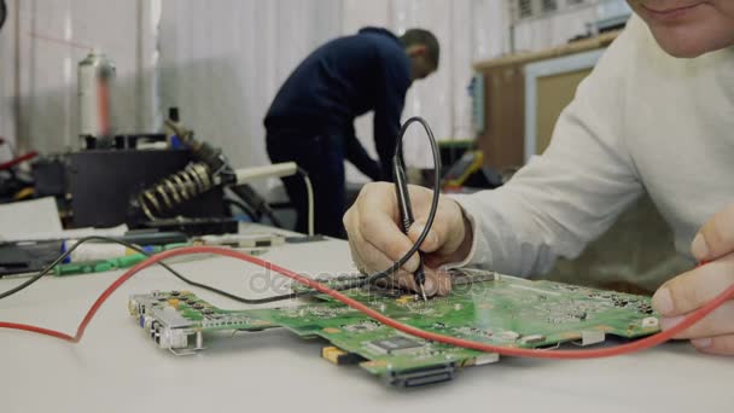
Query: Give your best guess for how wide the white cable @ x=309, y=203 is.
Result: roughly 0.6 centimetres
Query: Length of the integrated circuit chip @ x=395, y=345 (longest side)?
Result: roughly 3.0 centimetres
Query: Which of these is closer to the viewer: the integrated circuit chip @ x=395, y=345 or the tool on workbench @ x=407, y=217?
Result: the integrated circuit chip
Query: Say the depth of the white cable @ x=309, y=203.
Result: roughly 120.4 centimetres
